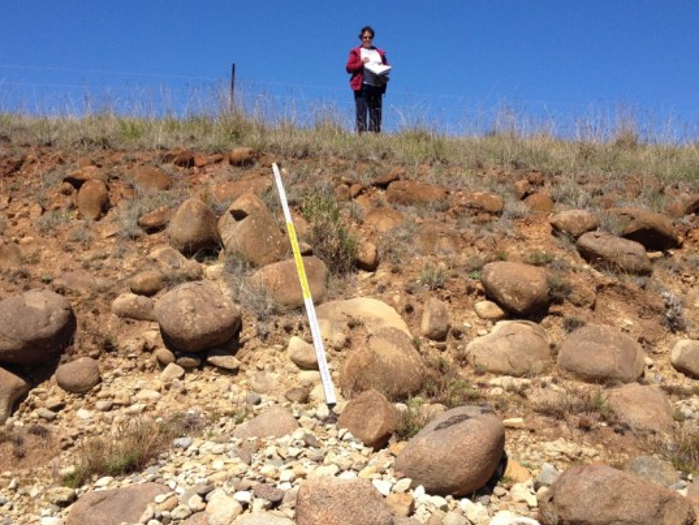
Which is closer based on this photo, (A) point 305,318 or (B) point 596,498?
(B) point 596,498

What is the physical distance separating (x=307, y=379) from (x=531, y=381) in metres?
1.62

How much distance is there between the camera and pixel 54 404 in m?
4.63

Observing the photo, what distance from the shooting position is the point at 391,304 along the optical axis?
550 centimetres

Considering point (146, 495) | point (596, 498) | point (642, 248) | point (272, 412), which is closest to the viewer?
point (596, 498)

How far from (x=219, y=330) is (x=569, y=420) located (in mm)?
2496

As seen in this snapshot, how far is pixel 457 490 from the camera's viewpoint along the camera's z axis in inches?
136

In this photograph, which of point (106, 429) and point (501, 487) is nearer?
point (501, 487)

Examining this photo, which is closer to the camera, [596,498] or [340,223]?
[596,498]

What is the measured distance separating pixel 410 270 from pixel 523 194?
6.72 feet

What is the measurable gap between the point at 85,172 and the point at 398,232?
3344mm

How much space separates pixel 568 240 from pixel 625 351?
1.64 meters

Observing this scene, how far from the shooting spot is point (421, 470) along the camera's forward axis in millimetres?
3502

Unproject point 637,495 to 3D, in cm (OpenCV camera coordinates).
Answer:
(131, 106, 303)

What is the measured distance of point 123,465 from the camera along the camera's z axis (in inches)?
152

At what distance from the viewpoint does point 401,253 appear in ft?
19.8

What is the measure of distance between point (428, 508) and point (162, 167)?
16.9 feet

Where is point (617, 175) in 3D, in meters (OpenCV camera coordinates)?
(3.27, -1.06, 8.03)

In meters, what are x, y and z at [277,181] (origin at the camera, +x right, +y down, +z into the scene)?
(-0.70, -0.79, 6.46)

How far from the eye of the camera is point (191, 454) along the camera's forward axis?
4.04 m

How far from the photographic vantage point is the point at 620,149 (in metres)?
9.23

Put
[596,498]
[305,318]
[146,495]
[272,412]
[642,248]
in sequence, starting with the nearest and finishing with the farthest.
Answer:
[596,498] < [146,495] < [272,412] < [305,318] < [642,248]

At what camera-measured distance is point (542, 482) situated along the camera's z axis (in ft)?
11.9
